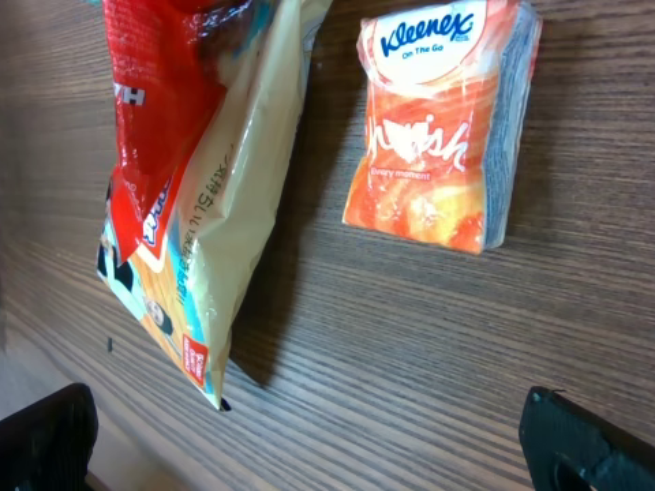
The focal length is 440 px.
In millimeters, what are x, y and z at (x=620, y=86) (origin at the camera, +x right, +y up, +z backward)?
(86, 47, -133)

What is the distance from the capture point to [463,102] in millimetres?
129

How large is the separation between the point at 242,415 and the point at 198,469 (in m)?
0.07

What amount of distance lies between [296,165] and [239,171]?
0.04 m

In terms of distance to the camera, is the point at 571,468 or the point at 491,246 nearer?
the point at 571,468

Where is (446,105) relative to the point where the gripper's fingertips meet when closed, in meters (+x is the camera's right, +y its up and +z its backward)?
(0.039, 0.076, -0.036)

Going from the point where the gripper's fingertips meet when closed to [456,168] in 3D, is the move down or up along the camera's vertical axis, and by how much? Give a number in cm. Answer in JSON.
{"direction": "up", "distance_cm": 5.7}

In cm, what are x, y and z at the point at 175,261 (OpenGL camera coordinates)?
(-7.0, -0.7, -20.0)

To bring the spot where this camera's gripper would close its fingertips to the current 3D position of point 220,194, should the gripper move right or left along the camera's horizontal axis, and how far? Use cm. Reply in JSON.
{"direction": "left", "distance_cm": 4.1}

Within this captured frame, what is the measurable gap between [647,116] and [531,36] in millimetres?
41

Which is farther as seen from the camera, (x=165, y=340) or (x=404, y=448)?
(x=165, y=340)

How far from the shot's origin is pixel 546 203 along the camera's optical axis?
149mm

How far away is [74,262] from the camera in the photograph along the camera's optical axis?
1.146 ft

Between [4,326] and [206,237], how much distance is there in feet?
1.41

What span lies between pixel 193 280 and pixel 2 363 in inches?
18.10

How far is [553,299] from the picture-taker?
0.502 feet

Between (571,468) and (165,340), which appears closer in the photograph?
(571,468)

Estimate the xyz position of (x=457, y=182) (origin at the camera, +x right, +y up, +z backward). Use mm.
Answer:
(39, 19, -134)

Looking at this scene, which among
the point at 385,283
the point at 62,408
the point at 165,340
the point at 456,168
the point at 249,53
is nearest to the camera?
the point at 62,408

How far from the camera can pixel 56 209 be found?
0.35 m

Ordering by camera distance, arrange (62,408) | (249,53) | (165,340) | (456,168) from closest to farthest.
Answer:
(62,408) < (456,168) < (249,53) < (165,340)

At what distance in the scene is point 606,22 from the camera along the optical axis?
0.13 m

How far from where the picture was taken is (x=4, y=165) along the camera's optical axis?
0.40m

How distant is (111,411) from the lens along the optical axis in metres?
0.36

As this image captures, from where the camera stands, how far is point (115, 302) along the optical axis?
1.056 feet

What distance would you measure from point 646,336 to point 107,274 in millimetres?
260

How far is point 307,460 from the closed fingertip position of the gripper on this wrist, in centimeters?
15.9
